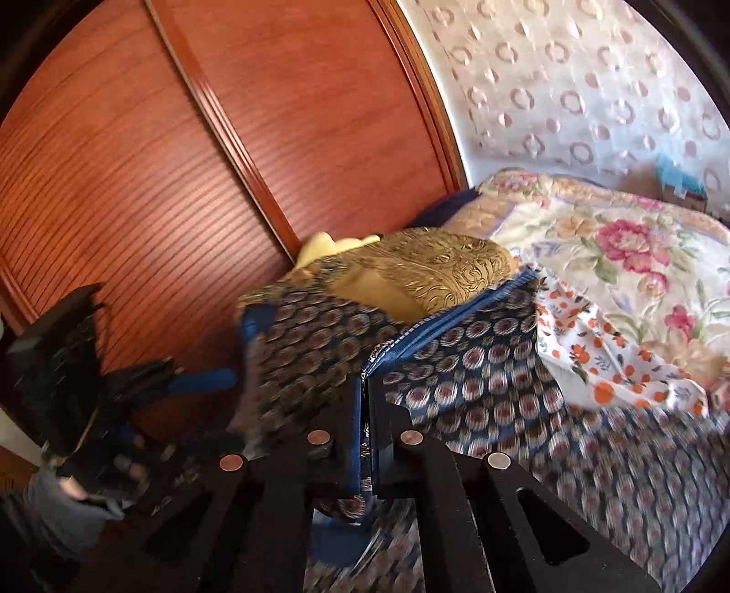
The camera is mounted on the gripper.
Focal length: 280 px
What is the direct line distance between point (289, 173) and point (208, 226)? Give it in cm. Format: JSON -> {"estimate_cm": 24.8}
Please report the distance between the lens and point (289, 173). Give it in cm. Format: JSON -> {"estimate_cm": 67.3}
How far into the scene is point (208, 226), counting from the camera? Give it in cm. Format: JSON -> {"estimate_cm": 59.8}
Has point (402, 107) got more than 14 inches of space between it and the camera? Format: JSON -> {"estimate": true}
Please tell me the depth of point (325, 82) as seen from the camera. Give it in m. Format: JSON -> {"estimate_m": 0.622}
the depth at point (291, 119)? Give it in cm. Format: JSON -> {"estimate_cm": 61.8}
